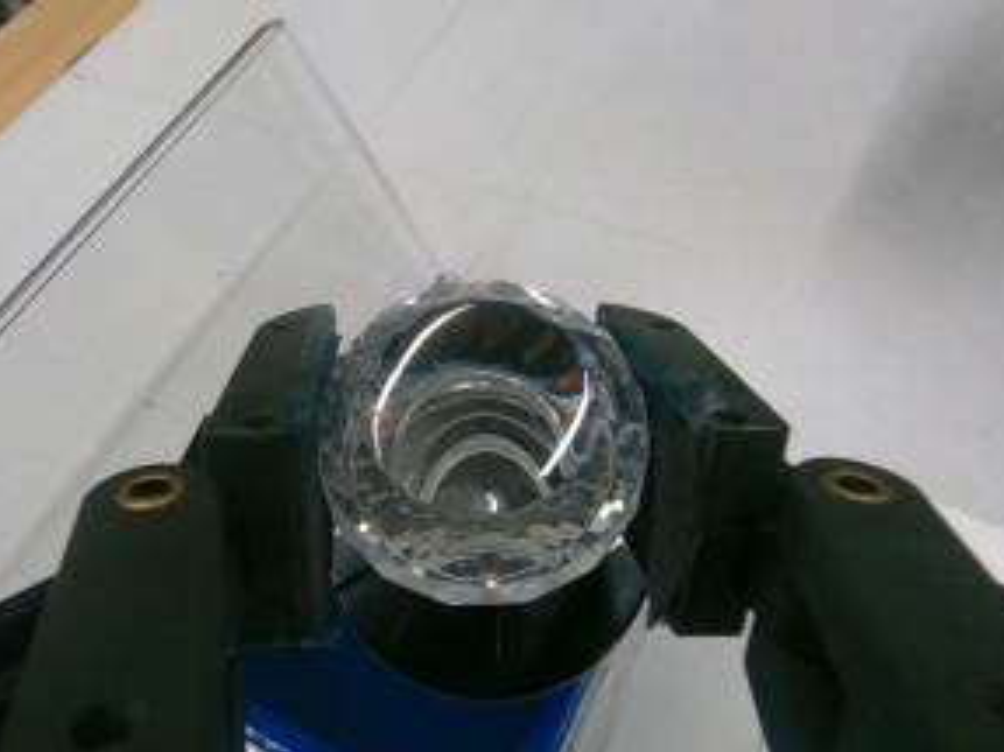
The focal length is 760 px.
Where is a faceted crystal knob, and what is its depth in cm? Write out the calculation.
Location: (484, 428)
Edge pixels: (484, 285), (484, 603)
Size in the image = 603 − 285 = 318 px
True size ≈ 4.2 cm
Distance = focal length × true size ÷ size in the image = 760 × 4.2 ÷ 318 = 10.0 cm
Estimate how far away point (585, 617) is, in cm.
10.8
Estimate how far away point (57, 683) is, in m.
0.055
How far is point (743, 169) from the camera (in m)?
0.249
